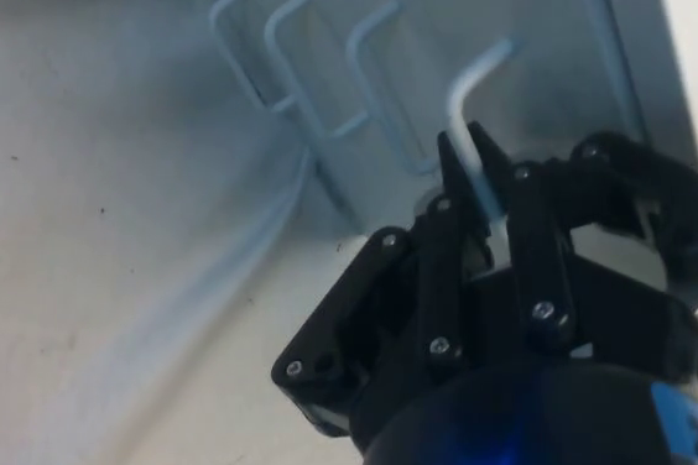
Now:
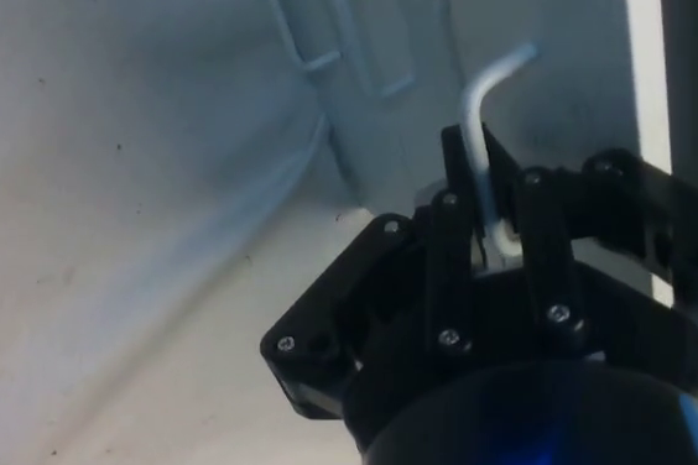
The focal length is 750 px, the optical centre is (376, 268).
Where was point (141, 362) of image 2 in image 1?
[156, 415]
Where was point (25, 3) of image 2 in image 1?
out of view
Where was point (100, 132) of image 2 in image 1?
[80, 200]
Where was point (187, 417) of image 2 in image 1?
[212, 461]
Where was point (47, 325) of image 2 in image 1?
[57, 391]
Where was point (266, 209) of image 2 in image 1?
[260, 250]
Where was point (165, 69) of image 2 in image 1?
[134, 130]
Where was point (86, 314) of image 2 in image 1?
[93, 376]
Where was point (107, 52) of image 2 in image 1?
[73, 122]
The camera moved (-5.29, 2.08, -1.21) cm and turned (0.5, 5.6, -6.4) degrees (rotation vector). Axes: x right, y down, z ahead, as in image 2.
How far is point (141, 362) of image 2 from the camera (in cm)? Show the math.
Same point in image 1: (156, 415)
Lens distortion: small
Corrected for the turn = (156, 415) rotated by (-0.5, -5.6, 6.4) degrees = (57, 397)
Disparity in x = 57 - 141 = -84 px
Pixels from centre = 57 - 376 = -319 px
Depth = (focal length · move right - pixels from centre · move ahead) / disparity = (750 · (-5.29) - (-319) · (-1.21)) / (-84) = (-3967.5 - 385.99) / (-84) = -4353.49 / (-84) = 51.8 cm
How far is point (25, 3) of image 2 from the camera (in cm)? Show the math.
Same point in image 1: out of view, so can't triangulate
Depth ≈ 39.9 cm
